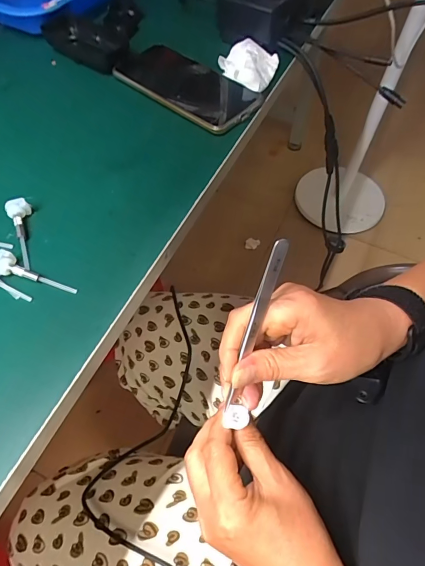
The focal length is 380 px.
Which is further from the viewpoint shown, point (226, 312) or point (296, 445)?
point (226, 312)

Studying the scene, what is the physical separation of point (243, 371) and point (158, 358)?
0.31 meters

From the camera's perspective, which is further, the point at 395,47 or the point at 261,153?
the point at 261,153

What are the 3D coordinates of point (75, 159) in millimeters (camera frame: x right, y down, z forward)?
(-133, -120, 366)

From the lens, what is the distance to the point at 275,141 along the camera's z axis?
1258mm

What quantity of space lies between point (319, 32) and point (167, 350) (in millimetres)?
446

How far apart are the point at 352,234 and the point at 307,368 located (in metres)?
0.99

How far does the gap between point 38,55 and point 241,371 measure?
0.46 m

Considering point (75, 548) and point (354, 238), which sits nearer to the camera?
point (75, 548)

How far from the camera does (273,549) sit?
0.23 meters

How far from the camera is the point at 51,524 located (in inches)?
16.85

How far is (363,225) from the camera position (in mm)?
1150

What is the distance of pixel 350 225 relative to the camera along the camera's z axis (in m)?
1.15

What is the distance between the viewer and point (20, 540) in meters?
0.43

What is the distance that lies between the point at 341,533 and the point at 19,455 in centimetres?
24.4

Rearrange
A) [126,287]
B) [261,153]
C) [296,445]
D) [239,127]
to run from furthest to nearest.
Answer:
[261,153] → [239,127] → [296,445] → [126,287]

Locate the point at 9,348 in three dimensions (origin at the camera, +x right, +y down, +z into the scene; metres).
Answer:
(-0.141, 0.045, 0.263)

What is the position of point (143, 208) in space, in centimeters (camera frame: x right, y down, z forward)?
(-6.2, -6.6, 33.6)

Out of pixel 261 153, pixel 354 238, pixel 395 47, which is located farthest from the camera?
pixel 261 153

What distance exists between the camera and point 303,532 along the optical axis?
0.23 metres

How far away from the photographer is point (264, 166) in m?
1.36

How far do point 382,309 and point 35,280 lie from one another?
10.25 inches

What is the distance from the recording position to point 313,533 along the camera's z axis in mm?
240
